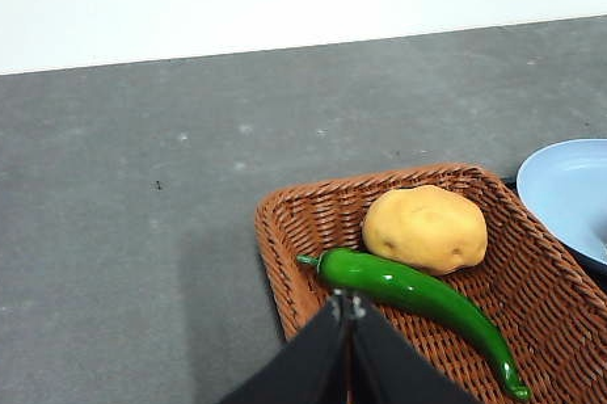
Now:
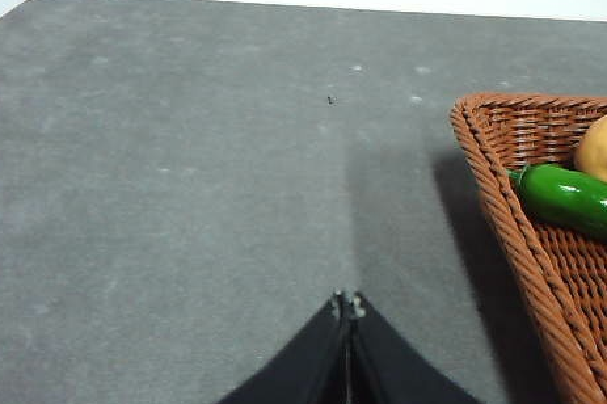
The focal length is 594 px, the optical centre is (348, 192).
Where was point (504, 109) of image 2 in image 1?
[302, 200]
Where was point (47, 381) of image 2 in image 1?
out of view
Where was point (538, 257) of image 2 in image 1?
hidden
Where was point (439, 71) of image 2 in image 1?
[261, 127]
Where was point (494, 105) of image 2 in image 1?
[293, 199]
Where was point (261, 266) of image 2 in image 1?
[107, 398]
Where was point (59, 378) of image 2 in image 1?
out of view
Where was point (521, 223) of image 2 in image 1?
hidden
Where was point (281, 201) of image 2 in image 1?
[119, 319]
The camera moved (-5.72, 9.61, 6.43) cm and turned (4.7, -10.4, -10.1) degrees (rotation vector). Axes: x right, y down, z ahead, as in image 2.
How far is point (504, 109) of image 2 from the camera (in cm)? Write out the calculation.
Match in image 1: (302, 200)
Lens distortion: small
Without the rotation = (302, 200) rotated by (-4.7, 10.4, 10.1) degrees = (405, 250)
Disparity in y = 250 - 109 = 141 px
Pixels from centre = 250 - 192 = 58 px
Depth = (focal length × move down - pixels from centre × move ahead) / disparity = (594 × 9.61 - 58 × 6.43) / 141 = (5708.34 - 372.94) / 141 = 5335.4 / 141 = 37.8 cm
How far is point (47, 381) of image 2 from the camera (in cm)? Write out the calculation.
Match in image 1: out of view, so can't triangulate
Estimated depth ≈ 24.8 cm
